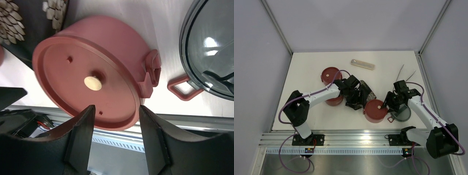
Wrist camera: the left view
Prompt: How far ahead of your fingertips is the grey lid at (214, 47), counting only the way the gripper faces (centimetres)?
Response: ~3.7 cm

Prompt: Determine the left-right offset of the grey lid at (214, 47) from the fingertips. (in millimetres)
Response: 94 mm to the right

